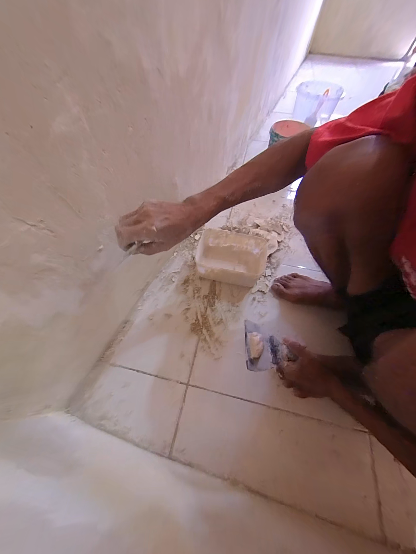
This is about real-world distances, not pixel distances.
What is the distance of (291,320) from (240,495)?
1.219ft

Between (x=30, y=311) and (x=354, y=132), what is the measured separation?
0.480 metres

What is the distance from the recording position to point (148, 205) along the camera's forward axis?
30.3 cm

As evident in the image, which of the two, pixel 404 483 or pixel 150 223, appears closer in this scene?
pixel 150 223

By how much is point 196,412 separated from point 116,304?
335mm

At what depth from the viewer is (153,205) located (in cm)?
30.6

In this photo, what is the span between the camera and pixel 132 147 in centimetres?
34.1

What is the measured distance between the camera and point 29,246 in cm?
24.7

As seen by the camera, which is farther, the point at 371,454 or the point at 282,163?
the point at 371,454

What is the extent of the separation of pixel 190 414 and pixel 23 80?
56.5 cm

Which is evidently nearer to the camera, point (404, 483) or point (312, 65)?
point (404, 483)

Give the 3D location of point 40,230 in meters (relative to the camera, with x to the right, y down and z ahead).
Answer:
(-0.211, -0.059, 0.251)

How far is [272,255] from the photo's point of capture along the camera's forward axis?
2.175ft

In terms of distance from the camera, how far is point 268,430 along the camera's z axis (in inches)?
16.57

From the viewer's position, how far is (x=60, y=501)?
0.601 ft

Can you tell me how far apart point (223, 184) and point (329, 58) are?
104.55 inches

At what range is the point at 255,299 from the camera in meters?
0.580

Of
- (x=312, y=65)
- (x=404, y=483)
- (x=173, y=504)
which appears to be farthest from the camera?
(x=312, y=65)

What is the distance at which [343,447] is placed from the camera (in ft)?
1.368

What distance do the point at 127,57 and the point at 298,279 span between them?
575 millimetres

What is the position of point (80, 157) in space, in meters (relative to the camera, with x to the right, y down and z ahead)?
(-0.168, -0.157, 0.263)

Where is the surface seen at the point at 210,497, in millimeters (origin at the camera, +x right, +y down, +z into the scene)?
(4, 327, 296)

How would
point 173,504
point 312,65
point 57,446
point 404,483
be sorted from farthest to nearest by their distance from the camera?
point 312,65 → point 404,483 → point 57,446 → point 173,504
